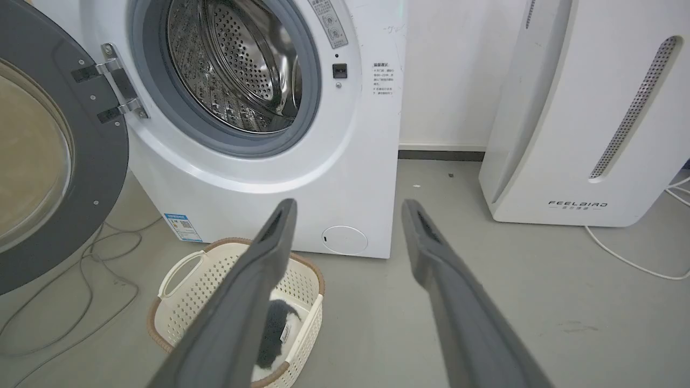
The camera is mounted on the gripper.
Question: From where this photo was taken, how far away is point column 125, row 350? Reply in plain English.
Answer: The estimated depth of point column 125, row 350 from the camera is 22.3 in.

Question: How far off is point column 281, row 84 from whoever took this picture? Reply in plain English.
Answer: The camera sees point column 281, row 84 at a depth of 32.5 in.

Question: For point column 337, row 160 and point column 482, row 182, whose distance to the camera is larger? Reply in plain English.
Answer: In this photo, of point column 337, row 160 and point column 482, row 182, the more distant one is point column 482, row 182.

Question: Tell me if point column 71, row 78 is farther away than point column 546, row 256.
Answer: No.

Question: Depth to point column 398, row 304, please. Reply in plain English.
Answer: Point column 398, row 304 is at a depth of 24.1 in.

